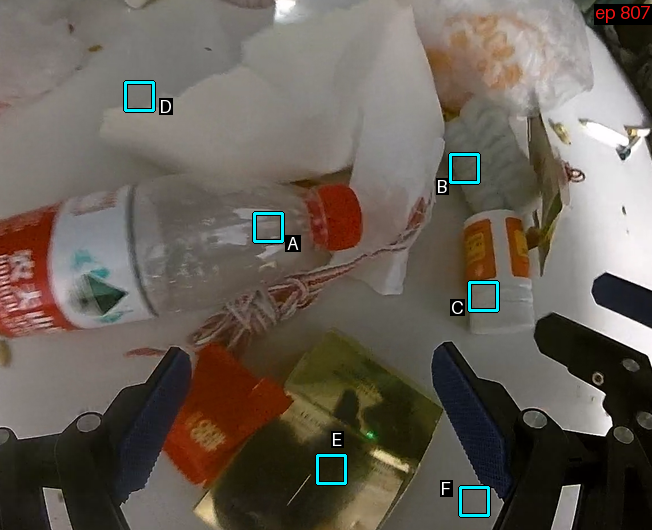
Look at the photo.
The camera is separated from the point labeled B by 0.20 metres.
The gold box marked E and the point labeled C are 0.12 metres apart.
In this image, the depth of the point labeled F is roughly 0.17 metres.
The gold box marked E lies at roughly 0.14 metres from the camera.
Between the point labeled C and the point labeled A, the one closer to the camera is the point labeled A.
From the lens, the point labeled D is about 0.20 metres away.
